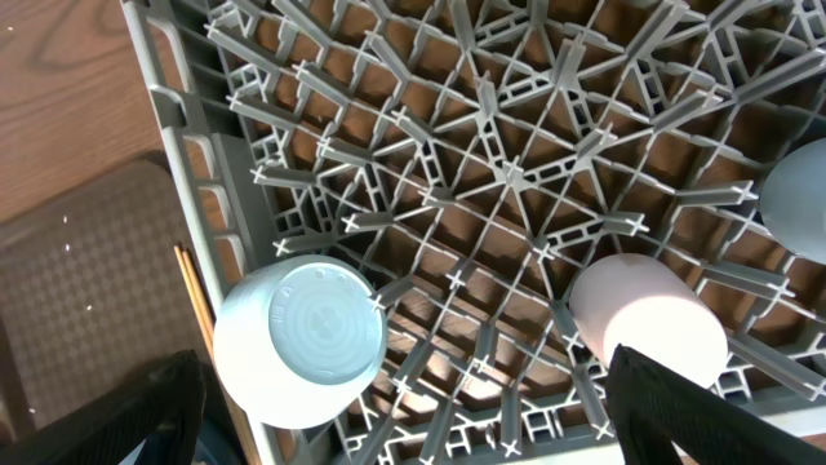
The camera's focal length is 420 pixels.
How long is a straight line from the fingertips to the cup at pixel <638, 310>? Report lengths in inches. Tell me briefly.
roughly 6.6 inches
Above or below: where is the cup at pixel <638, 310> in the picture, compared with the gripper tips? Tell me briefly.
In the picture, the cup at pixel <638, 310> is above the gripper tips.
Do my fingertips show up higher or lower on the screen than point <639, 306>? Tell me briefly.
The fingertips are lower in the image.
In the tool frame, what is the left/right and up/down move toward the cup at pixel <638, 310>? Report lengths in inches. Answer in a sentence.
Shift 4.6 inches right and 2.2 inches down.
